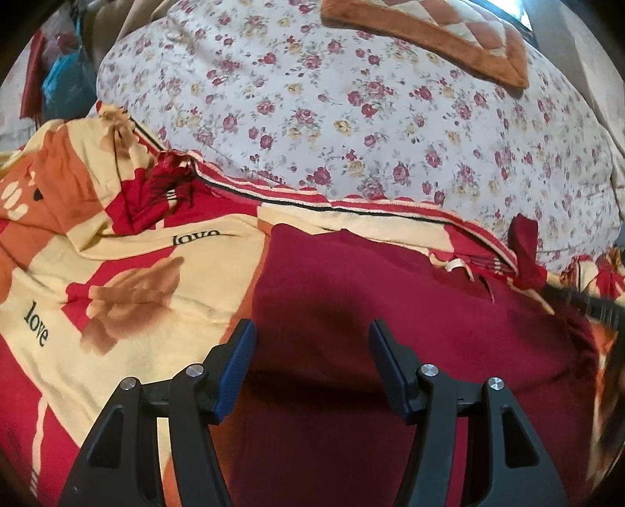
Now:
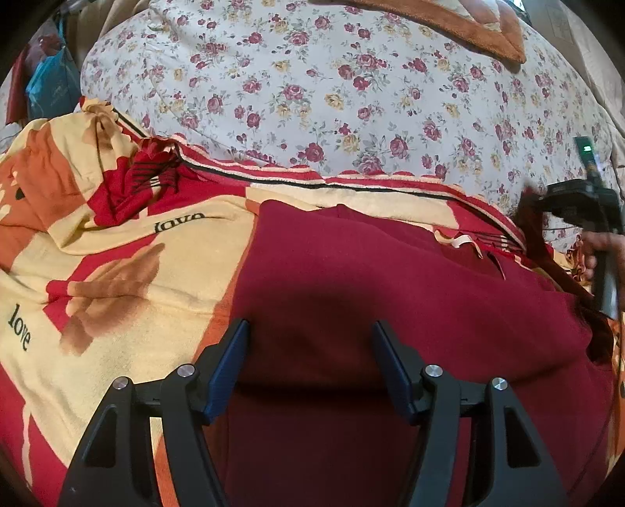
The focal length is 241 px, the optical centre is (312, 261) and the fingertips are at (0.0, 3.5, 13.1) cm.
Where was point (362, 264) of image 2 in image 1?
[363, 283]
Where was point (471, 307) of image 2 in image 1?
[461, 327]
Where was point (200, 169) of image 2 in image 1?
[215, 185]
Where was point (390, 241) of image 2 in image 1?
[387, 265]
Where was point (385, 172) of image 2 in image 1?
[387, 197]
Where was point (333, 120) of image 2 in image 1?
[341, 146]
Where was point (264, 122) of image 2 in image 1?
[276, 144]
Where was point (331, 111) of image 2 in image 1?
[339, 137]
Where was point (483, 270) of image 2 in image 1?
[473, 293]
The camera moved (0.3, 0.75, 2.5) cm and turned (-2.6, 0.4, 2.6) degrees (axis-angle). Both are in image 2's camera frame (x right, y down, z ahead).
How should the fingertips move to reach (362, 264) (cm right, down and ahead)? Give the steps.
Same point in image 1: (363, 283)
Lens distortion: small
Without the rotation = (363, 283) rotated by (2.6, -0.4, -2.6) degrees = (362, 270)
Disparity in y = 270 - 264 = 6 px, too small to triangulate
Estimated depth ≈ 14.5 cm
Right of the camera = (x - centre x) · depth / focal length = (362 - 312) · 14.5 / 241 = 3.0 cm
Down from the camera = (y - centre y) · depth / focal length = (264 - 261) · 14.5 / 241 = 0.2 cm
From the fingertips = (right, down, depth) - fingertips = (3.0, 0.2, 14.5) - (0.0, 3.5, 13.1) = (3.0, -3.3, 1.4) cm
Between the fingers? no
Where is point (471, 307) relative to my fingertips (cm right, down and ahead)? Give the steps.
Same point in image 1: (461, 327)
Lens distortion: too large to triangulate
Estimated depth ≈ 14.1 cm
Right of the camera ≈ 11.2 cm
Down from the camera ≈ 3.2 cm
From the fingertips = (right, down, depth) - fingertips = (11.2, 3.2, 14.1) - (0.0, 3.5, 13.1) = (11.2, -0.3, 1.0) cm
Between the fingers? no
